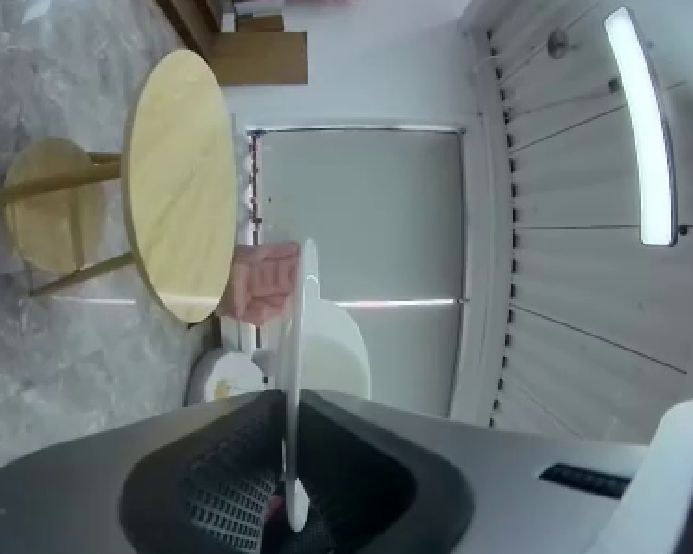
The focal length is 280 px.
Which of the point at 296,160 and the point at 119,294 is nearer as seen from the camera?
the point at 119,294

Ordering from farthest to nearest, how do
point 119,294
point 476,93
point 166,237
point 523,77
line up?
1. point 476,93
2. point 523,77
3. point 119,294
4. point 166,237

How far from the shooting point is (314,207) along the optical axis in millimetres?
2473

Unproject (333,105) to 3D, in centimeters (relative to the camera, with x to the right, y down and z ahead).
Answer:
(-6.9, -152.1, 222.8)

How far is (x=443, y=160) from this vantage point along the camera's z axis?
2.60 metres

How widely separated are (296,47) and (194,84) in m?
2.38

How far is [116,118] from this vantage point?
3.010 feet

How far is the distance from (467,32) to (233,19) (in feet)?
7.68

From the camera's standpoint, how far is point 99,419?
876mm

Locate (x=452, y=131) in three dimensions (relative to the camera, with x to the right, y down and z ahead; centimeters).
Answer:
(109.9, -142.0, 256.9)

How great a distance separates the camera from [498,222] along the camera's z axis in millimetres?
2452

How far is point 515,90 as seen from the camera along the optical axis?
2.10 m

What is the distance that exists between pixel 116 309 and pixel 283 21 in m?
2.83

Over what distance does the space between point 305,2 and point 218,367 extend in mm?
3458

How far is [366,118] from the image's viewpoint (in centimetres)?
228.6

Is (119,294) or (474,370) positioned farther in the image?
(474,370)

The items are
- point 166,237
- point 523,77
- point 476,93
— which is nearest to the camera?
point 166,237

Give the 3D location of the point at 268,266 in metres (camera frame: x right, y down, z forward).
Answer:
(-0.646, -0.082, 2.262)

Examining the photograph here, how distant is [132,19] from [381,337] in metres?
3.05

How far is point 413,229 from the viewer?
8.654ft

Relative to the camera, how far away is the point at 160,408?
1425 mm

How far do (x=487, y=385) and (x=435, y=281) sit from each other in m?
1.16

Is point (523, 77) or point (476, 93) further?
point (476, 93)
